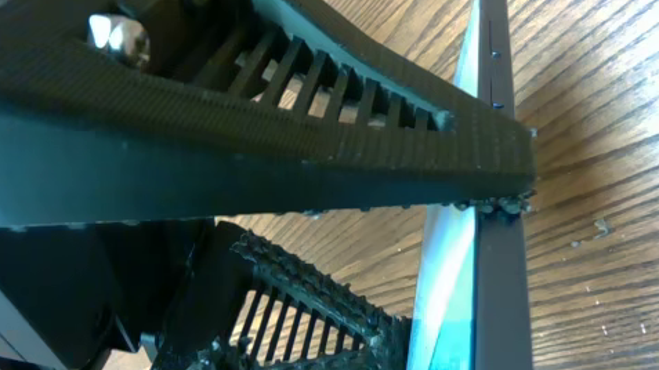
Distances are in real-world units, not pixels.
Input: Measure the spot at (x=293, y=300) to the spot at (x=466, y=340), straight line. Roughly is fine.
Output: 9 centimetres
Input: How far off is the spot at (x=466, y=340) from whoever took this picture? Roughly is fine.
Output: 7 centimetres
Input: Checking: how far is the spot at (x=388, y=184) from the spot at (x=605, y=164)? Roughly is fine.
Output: 13 centimetres
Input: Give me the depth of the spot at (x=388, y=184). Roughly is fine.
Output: 6 centimetres
